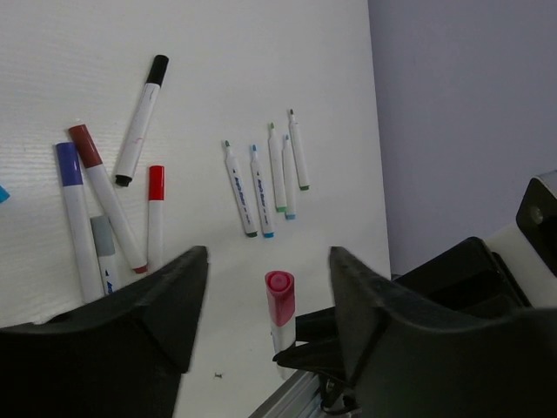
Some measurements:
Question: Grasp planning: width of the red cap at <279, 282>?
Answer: 12 millimetres

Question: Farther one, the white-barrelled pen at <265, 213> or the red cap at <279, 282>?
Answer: the white-barrelled pen

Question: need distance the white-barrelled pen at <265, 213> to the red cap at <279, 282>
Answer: 259 millimetres

